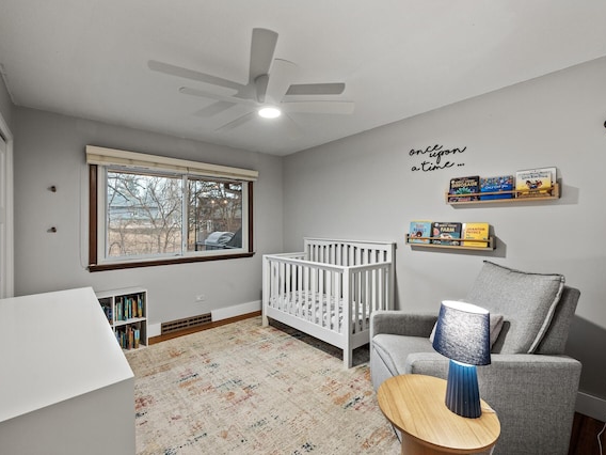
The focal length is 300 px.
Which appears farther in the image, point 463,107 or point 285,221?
point 285,221

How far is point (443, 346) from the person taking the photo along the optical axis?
4.30ft

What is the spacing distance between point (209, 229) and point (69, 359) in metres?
2.88

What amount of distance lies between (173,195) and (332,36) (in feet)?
8.50

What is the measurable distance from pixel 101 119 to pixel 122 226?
110cm

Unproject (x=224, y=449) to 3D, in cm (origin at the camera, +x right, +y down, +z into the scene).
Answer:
(-45, 126, 167)

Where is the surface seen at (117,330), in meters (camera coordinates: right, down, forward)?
(-1.90, 1.05, 2.98)

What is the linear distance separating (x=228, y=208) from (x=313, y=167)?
50.6 inches

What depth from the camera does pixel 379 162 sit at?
3224 millimetres

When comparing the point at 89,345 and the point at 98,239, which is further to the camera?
the point at 98,239

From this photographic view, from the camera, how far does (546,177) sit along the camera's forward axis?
2.12 metres

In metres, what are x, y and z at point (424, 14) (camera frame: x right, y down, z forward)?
(0.61, -1.08, 1.52)

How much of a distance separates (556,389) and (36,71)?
11.9ft

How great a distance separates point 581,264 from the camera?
202 centimetres

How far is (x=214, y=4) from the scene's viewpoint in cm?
143

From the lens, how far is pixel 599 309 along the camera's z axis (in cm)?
197

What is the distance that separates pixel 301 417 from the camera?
195 centimetres

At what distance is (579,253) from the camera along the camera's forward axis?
2.03 metres

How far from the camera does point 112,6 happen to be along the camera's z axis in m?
1.43

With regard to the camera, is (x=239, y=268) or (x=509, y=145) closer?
(x=509, y=145)

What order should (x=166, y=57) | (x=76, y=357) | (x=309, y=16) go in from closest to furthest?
(x=76, y=357) < (x=309, y=16) < (x=166, y=57)

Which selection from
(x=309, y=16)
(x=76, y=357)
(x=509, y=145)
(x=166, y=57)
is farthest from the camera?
(x=509, y=145)

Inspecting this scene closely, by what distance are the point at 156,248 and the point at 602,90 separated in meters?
4.06
